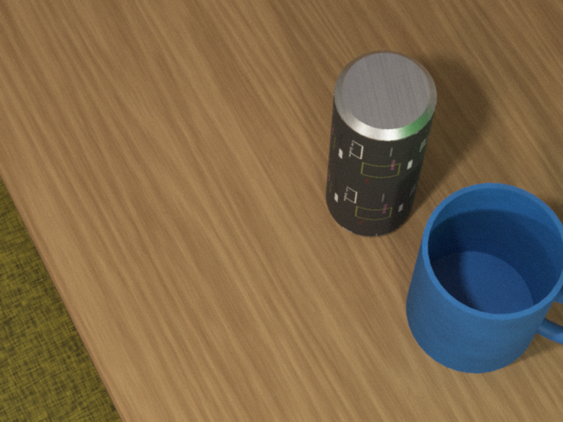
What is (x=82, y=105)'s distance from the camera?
32.44 inches

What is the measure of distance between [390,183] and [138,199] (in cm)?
16.7

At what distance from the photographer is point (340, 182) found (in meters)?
0.736

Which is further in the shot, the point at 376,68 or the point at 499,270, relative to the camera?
the point at 499,270

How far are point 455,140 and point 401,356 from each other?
145 mm

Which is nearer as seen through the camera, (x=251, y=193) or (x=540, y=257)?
(x=540, y=257)

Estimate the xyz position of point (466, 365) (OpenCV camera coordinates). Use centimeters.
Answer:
(10.4, 8.7, 74.2)

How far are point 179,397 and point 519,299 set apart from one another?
8.07 inches

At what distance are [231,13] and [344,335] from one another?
229mm

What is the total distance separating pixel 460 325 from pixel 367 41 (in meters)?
0.231

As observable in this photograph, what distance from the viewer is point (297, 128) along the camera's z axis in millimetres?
818

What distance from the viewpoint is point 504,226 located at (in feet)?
2.427

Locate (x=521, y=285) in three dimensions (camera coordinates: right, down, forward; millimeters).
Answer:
(141, 43, 772)

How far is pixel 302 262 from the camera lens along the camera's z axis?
78.1 centimetres

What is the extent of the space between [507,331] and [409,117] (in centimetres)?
12.4

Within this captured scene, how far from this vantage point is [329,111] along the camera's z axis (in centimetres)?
82.3

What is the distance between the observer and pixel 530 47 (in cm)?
84.2

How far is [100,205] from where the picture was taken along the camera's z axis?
2.611 ft

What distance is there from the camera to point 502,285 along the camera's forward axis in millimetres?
772

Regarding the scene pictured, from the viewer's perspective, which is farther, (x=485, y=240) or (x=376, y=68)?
(x=485, y=240)

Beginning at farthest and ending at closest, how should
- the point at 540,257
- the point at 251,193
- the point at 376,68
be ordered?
the point at 251,193
the point at 540,257
the point at 376,68

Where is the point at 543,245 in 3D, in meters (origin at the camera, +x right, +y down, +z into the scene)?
(0.143, 0.019, 0.720)

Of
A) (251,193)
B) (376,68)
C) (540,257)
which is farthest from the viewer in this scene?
(251,193)
